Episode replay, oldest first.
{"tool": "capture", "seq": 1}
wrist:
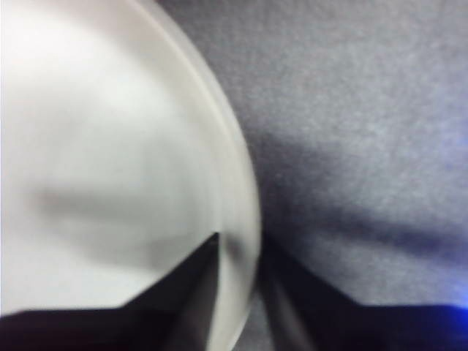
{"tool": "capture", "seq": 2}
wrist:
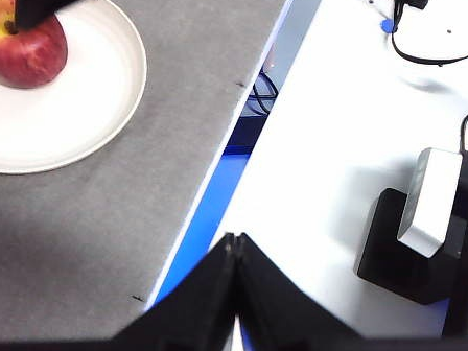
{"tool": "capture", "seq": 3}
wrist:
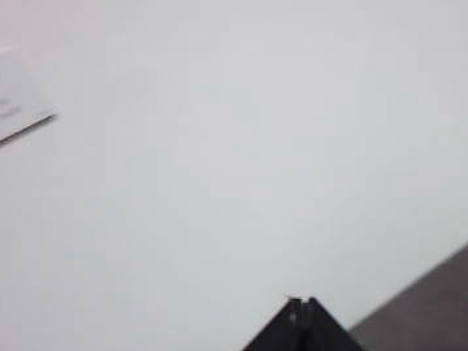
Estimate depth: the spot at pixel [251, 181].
about 33.5 in
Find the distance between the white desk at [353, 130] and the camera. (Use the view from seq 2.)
about 19.0 in
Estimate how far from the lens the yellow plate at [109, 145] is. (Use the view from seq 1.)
about 5.4 in
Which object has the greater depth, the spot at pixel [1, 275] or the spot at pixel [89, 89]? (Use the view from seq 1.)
the spot at pixel [1, 275]
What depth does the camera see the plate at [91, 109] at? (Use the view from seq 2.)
about 17.1 in
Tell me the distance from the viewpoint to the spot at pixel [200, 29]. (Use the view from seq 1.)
about 5.1 in
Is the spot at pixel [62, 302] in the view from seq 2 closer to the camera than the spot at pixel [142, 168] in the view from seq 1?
no
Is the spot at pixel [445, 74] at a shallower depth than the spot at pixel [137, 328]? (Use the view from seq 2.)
no
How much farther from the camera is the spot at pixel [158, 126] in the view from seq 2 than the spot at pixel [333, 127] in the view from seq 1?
12.7 in
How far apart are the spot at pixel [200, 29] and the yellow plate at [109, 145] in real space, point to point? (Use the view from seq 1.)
about 2.3 in
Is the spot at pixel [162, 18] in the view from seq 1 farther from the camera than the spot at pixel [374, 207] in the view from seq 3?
no
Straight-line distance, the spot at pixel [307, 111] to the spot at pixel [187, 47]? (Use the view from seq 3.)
about 7.5 in
